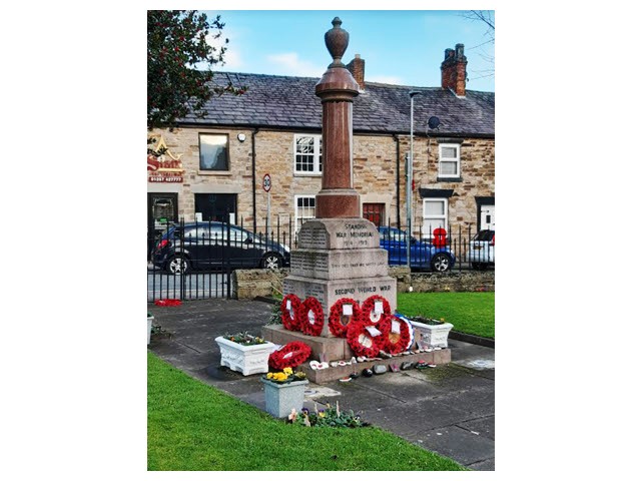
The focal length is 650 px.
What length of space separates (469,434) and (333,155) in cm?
409

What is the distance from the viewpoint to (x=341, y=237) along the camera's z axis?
321 inches

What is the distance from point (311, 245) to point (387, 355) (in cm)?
170

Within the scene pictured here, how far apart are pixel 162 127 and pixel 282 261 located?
6681mm

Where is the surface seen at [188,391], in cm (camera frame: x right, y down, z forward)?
(-136, 155, 665)

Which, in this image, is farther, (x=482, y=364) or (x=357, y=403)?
(x=482, y=364)

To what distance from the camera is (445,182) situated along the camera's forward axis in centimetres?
2695

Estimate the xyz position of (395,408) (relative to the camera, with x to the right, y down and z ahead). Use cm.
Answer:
(72, 161, 620)

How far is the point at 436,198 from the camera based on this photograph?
26781 millimetres

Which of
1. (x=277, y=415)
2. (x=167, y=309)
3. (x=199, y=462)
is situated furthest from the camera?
(x=167, y=309)

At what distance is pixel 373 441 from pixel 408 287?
10.4 metres

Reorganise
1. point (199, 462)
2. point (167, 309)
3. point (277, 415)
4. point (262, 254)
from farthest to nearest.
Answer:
1. point (262, 254)
2. point (167, 309)
3. point (277, 415)
4. point (199, 462)

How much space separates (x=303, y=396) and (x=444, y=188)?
21673 mm

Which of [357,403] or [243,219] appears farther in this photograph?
[243,219]

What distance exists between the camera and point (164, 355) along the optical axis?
866 centimetres

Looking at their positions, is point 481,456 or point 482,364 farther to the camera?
point 482,364

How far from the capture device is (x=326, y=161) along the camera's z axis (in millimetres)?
8383

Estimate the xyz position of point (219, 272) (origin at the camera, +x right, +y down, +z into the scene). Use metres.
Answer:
(-2.43, 0.76, 15.62)

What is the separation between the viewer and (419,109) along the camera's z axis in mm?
27672

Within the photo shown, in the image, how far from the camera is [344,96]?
8.25 metres

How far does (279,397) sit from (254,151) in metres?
19.1

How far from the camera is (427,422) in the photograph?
5.76m

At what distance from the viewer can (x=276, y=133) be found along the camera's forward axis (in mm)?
24500
